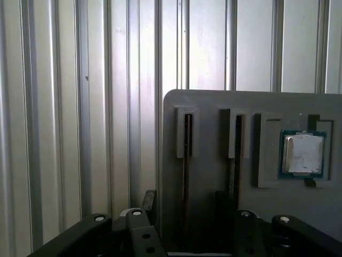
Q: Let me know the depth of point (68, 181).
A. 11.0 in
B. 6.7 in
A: B
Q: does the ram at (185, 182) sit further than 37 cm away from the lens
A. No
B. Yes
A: A
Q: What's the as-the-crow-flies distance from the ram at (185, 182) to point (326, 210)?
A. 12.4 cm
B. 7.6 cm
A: A
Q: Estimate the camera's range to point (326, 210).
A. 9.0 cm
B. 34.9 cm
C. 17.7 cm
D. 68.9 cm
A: C
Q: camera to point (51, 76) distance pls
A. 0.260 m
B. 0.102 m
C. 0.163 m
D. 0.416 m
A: C
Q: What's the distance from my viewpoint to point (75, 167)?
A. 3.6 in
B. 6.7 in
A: B
